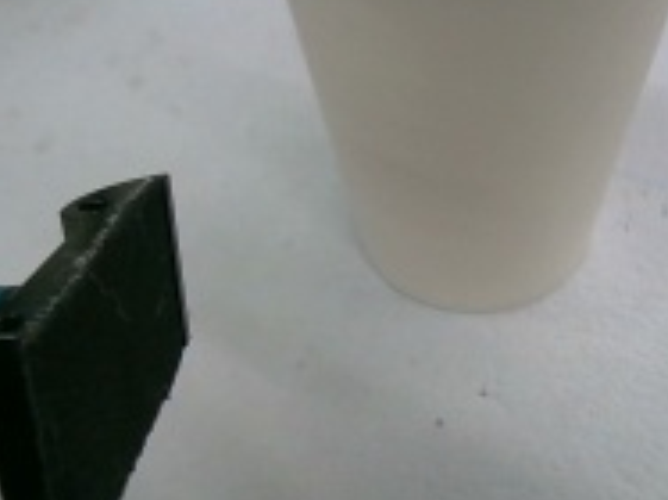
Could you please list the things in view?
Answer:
A white cup, a black gripper finger and a white surface
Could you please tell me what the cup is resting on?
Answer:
The cup is resting on a white surface.
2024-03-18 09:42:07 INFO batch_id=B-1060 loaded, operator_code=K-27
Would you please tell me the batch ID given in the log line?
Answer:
B-1060
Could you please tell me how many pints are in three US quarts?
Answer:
6 pints
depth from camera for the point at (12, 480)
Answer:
74 mm
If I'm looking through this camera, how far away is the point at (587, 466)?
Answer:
137 mm
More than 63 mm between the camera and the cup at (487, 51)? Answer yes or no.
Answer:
Yes
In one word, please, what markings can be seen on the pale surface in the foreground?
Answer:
Specks
